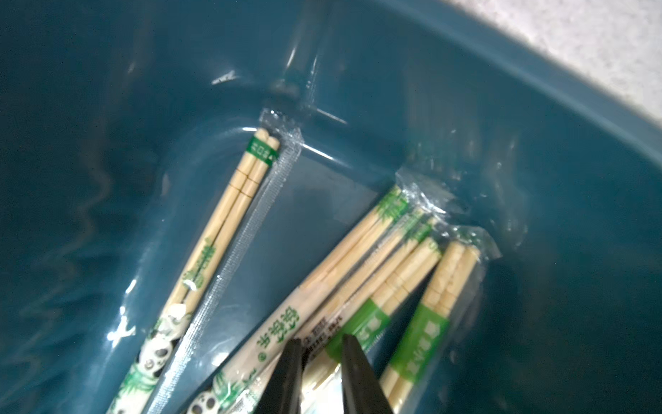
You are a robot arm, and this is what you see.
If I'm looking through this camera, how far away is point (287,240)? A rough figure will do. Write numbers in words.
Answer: ten centimetres
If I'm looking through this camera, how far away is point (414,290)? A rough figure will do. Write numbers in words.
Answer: ten centimetres
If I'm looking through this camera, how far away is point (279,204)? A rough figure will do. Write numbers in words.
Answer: ten centimetres
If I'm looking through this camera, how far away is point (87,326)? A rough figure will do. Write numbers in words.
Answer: nine centimetres
